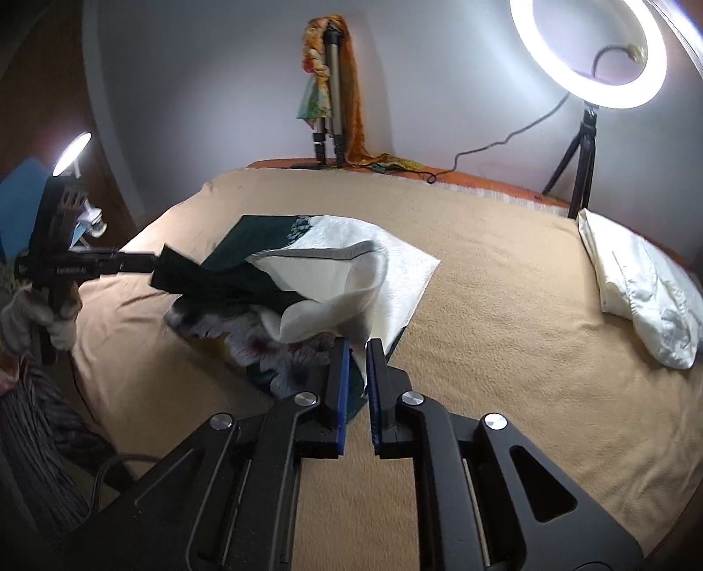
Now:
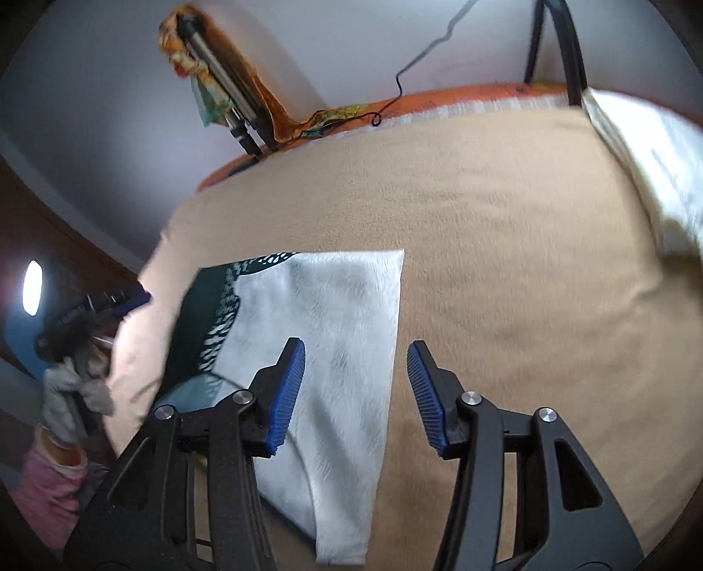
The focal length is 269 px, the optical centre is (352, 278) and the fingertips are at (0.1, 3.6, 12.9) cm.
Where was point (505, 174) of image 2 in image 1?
[513, 242]
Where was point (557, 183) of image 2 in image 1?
[544, 256]
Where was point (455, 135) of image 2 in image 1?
[486, 209]
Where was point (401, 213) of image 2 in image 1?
[441, 240]
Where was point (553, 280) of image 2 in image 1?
[529, 301]
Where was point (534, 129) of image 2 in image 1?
[540, 223]
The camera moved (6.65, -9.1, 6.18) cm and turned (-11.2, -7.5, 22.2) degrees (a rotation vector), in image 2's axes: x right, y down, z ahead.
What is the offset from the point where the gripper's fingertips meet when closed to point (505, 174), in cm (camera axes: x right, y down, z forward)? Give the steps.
In image 1: (513, 242)
Lens distortion: too large to triangulate
Depth: about 17.8 cm
Right of the camera: about 12.3 cm
Down from the camera: about -8.4 cm
From the fingertips = (right, down, depth) - fingertips = (12.3, -8.4, 17.8) - (0.1, 3.6, 12.9) = (12.2, -12.0, 4.9) cm
Would closing now pinch that exact spot? no
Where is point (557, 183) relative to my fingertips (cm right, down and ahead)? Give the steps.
In image 1: (544, 256)
Lens distortion: too large to triangulate
Depth: about 15.2 cm
Right of the camera: about 15.8 cm
Down from the camera: about -7.3 cm
From the fingertips = (right, down, depth) - fingertips = (15.8, -7.3, 15.2) - (0.1, 3.6, 12.9) = (15.7, -10.9, 2.3) cm
Would closing now pinch that exact spot? no
